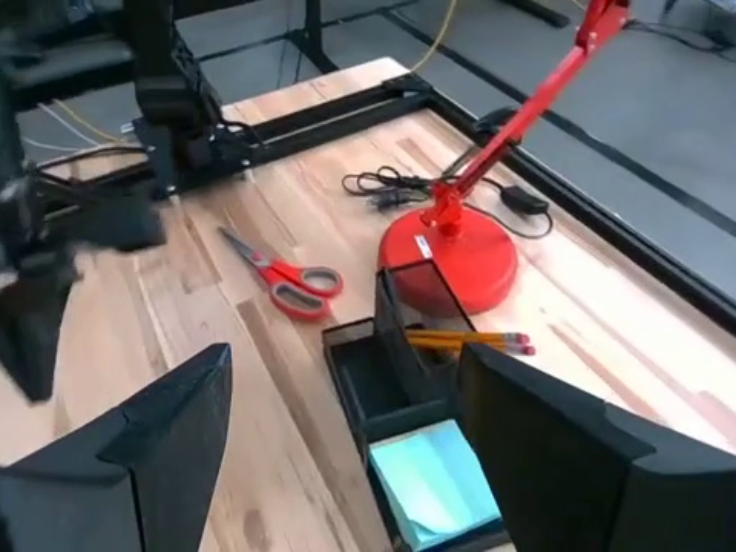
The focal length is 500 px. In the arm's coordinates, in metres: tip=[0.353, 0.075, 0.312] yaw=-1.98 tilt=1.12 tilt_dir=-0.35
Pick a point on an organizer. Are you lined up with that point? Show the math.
Organizer: pixel (417, 405)
Spot straight below the gripper: below the picture
Offset right in the picture ~ 0.050 m
Offset up in the picture ~ 0.137 m
Picture right, in the arm's axes = (cos(yaw), sin(yaw)) = (cos(-1.98), sin(-1.98)) = (-0.398, -0.917)
Picture up, in the arm's axes = (-sin(yaw), cos(yaw)) = (0.917, -0.398)
Move = offset right * picture right + offset up * picture up = 0.050 * (-0.398, -0.917) + 0.137 * (0.917, -0.398) = (0.106, -0.100) m
Goal = tip + move = (0.353, 0.075) + (0.106, -0.100) = (0.459, -0.025) m
Length of the move = sqrt(0.106**2 + (-0.100)**2) = 0.146 m
Lined up (within 0.02 m)? 0.146 >= 0.02, so no
